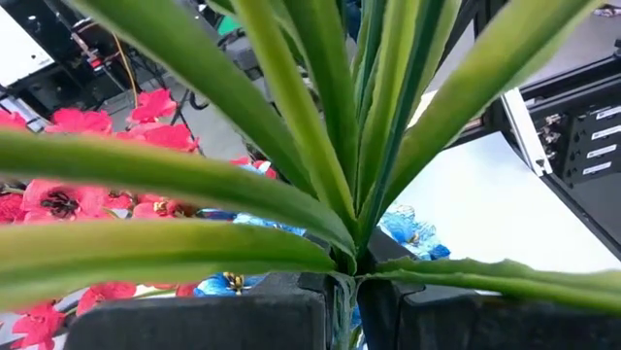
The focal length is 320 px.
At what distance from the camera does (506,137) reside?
493 mm

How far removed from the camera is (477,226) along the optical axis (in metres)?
0.410

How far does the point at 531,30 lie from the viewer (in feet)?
0.224

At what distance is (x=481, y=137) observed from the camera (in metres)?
0.512

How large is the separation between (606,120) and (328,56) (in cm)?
63.0

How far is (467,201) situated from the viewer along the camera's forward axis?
1.446 ft

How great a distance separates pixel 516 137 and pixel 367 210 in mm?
466

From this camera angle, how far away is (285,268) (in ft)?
0.226

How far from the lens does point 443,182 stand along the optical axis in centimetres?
47.6

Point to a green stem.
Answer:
(342, 282)

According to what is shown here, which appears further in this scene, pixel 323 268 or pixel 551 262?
pixel 551 262

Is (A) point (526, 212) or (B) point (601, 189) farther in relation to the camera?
(B) point (601, 189)

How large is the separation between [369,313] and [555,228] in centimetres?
40.4

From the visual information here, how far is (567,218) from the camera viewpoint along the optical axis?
1.231ft

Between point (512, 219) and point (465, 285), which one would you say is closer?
point (465, 285)

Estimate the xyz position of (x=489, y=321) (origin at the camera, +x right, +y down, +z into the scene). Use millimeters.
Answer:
(20, 16, 35)

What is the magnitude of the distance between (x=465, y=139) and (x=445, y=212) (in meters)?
0.151

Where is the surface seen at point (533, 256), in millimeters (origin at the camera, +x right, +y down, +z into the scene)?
(254, 90, 360)
